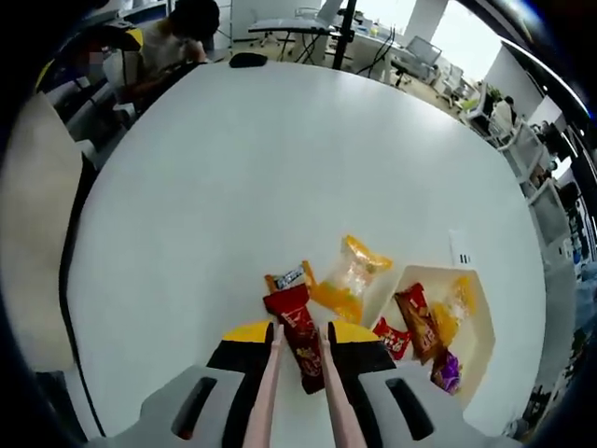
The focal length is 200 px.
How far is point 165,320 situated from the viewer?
0.463ft

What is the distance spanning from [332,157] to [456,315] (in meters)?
0.243

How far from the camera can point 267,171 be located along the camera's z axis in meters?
0.221

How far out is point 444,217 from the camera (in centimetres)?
23.3

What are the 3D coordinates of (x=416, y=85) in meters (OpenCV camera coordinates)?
(2.138, -2.715, 2.467)

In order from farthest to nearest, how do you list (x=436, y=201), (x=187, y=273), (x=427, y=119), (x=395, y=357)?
(x=427, y=119) > (x=436, y=201) > (x=187, y=273) > (x=395, y=357)

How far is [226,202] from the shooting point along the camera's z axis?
199mm

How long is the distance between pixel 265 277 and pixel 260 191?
3.65 inches

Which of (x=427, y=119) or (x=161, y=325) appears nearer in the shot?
(x=161, y=325)

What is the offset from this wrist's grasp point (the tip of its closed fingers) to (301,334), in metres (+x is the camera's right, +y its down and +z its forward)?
(-0.012, 0.028, 0.016)

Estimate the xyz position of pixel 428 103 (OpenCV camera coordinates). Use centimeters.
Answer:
(201.0, -202.7, 216.2)

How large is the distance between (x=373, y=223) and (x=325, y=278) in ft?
0.278

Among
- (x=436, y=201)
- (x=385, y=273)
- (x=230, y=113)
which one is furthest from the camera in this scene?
(x=230, y=113)

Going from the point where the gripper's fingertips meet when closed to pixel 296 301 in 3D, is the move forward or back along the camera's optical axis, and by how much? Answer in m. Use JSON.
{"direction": "forward", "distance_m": 0.028}

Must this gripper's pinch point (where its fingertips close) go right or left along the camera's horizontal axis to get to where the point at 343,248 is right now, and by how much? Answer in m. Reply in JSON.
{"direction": "right", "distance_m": 0.030}

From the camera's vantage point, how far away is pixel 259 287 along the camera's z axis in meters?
0.169

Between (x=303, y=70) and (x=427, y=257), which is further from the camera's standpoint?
(x=303, y=70)

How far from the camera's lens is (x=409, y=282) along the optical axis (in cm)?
16.9

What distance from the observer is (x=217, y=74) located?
334 mm

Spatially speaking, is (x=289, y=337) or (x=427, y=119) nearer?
(x=289, y=337)

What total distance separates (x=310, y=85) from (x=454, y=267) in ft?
1.373

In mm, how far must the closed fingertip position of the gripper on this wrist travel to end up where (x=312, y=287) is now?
41

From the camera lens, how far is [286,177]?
22.0 centimetres

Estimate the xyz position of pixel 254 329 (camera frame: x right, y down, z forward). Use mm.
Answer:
(-24, 50, 89)

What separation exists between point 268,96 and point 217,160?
0.575 ft

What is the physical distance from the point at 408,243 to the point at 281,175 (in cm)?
16.7

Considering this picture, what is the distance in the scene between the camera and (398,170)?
253mm
